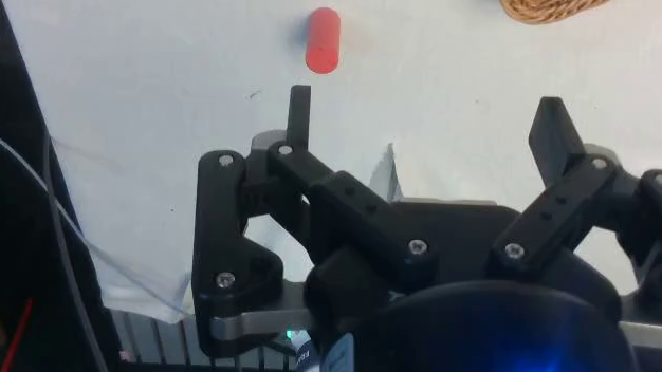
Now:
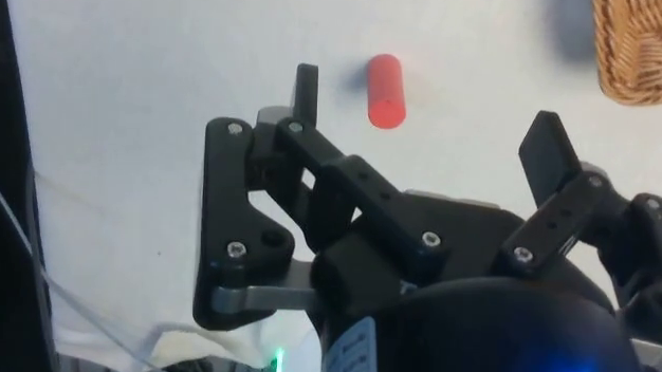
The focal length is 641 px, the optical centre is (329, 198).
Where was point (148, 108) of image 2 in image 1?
[134, 81]
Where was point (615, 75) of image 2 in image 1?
out of view
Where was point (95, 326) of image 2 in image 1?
[134, 281]
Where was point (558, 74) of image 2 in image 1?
[482, 5]
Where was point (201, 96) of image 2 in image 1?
[175, 66]
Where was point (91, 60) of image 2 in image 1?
[79, 46]
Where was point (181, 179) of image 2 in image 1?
[175, 141]
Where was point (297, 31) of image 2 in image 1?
out of view
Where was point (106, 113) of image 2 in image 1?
[100, 90]
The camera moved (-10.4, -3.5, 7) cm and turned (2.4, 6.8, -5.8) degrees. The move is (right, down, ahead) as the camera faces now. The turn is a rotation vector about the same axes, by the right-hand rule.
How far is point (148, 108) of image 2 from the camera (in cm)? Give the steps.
In image 1: (134, 81)
Lens distortion: small
Corrected for the turn = (134, 81) rotated by (-2.4, -6.8, 5.8) degrees = (62, 80)
Disparity in x = 62 − 148 = -86 px
Pixels from centre = 62 − 329 = -267 px
Depth = (focal length × move right − pixels from centre × move ahead) ÷ disparity = (641 × (-10.4) − (-267) × 7) ÷ (-86) = (-6666.4 − (-1869)) ÷ (-86) = -4797.4 ÷ (-86) = 55.8 cm
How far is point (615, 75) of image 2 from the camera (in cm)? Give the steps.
In image 1: out of view, so can't triangulate
Depth ≈ 45.8 cm
